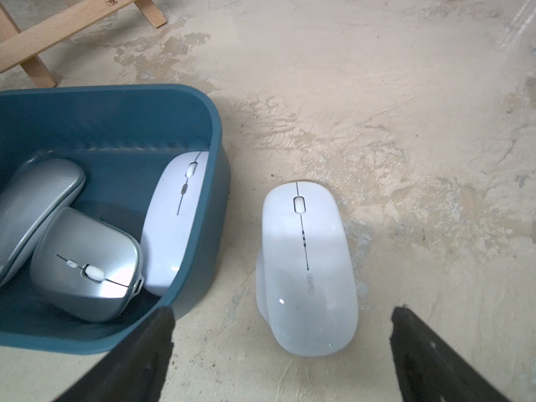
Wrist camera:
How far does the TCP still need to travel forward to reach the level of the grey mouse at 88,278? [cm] 6.5 centimetres
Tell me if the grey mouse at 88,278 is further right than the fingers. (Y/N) N
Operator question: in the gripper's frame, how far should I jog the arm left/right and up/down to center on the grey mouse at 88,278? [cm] left: 13.5 centimetres, down: 4.8 centimetres
